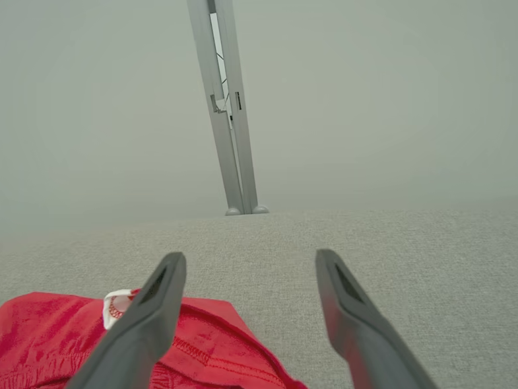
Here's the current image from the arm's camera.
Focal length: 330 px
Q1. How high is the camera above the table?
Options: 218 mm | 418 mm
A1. 218 mm

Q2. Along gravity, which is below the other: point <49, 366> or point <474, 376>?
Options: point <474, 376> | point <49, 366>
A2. point <474, 376>

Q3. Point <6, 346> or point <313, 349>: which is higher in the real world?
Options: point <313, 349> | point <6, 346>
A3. point <6, 346>

